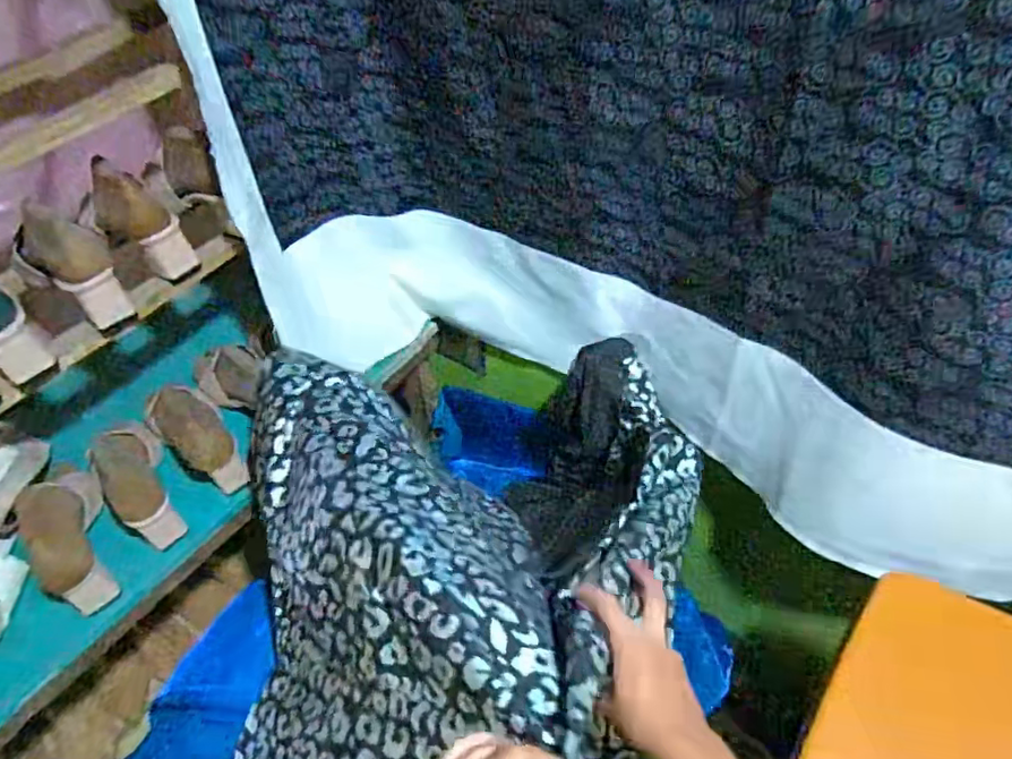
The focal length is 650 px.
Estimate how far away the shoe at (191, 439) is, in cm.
90.5
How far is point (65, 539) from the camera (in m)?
0.743
